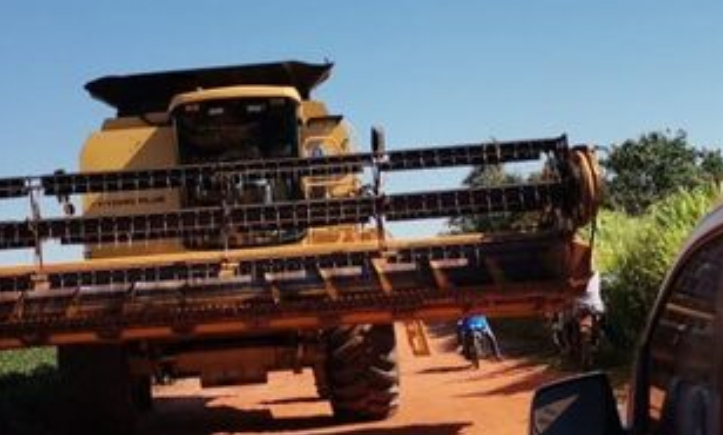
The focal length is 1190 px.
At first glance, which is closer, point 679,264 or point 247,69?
point 679,264

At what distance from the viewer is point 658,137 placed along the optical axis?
5096 centimetres

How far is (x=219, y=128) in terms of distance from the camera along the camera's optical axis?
13.6 meters

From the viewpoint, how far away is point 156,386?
930 inches

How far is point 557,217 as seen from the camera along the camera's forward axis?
11.6 metres

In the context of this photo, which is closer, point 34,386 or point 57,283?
point 57,283

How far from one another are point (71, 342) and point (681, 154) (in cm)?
4213

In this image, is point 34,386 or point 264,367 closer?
point 264,367

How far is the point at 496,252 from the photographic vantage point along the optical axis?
11272 millimetres

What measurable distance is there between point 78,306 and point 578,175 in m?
4.79

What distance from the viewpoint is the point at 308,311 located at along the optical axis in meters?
11.1

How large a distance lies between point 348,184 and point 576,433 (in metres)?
10.2

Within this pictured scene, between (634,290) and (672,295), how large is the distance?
1437 cm

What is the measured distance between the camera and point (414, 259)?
11.3 m

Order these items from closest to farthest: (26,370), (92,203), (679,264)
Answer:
(679,264), (92,203), (26,370)

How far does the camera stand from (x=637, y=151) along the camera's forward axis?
5052cm

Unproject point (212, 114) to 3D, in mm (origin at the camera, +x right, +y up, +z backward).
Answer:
(-1690, 1168, -13561)

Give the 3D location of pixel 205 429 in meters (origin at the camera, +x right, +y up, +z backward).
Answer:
(-1.86, -2.52, -14.14)

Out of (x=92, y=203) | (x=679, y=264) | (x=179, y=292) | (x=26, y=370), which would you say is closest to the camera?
(x=679, y=264)

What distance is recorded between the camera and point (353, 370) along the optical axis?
40.9 feet

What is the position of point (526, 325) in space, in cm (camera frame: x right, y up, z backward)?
(394, -257, -2842)

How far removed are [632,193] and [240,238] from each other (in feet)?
128

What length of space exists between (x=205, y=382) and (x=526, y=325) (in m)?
16.6
